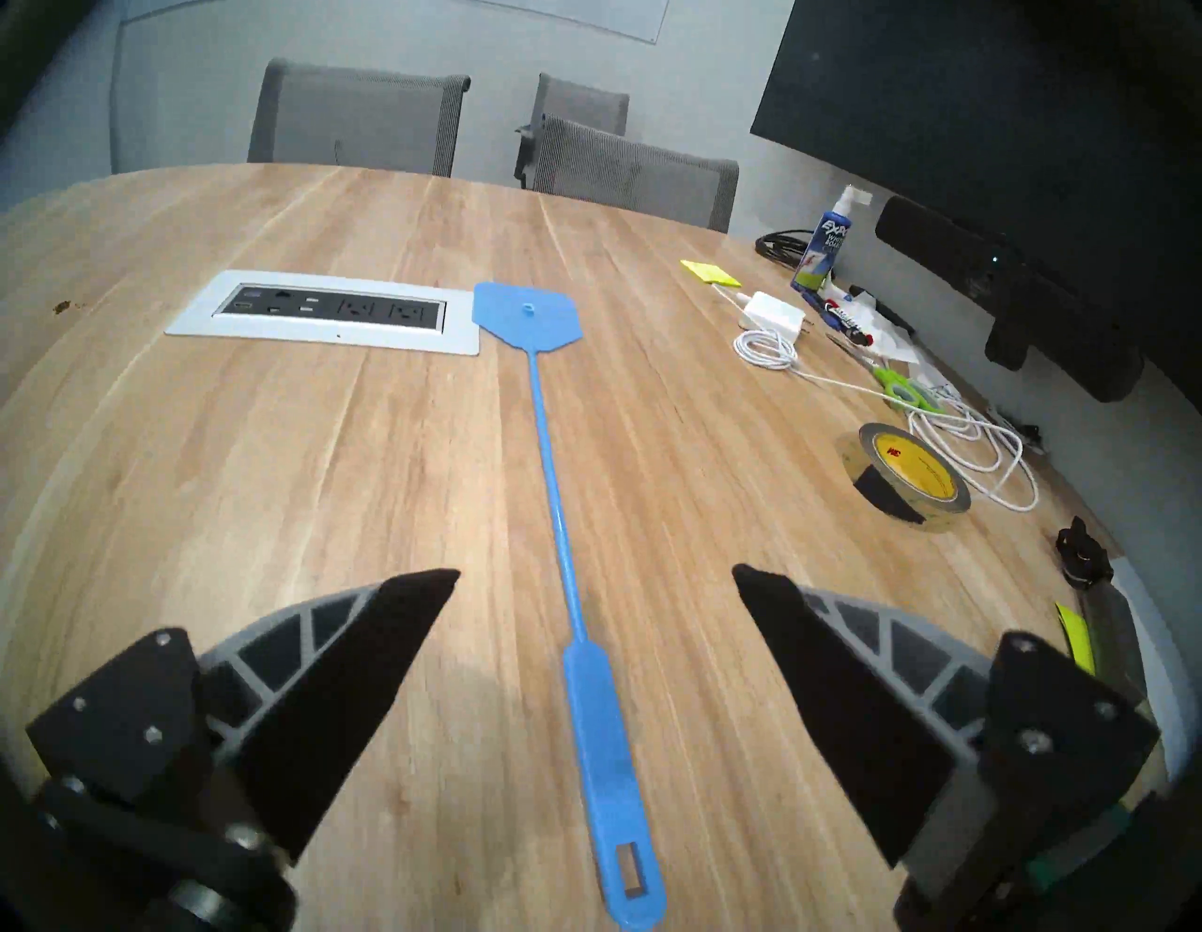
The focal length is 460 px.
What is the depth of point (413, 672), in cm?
18.2
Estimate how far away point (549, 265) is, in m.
0.554
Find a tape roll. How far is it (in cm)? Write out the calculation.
Pixel: (895, 467)
Opposite edges: (853, 435), (953, 519)
Apparent size = sqrt((953 - 853)^2 + (519 - 435)^2) = 131 px
Real size ≈ 10.4 cm
Depth = focal length * real size / apparent size = 460 * 10.4 / 131 = 36.5 cm
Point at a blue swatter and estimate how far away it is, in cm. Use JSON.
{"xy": [536, 322], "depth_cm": 43.3}
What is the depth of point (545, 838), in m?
0.148
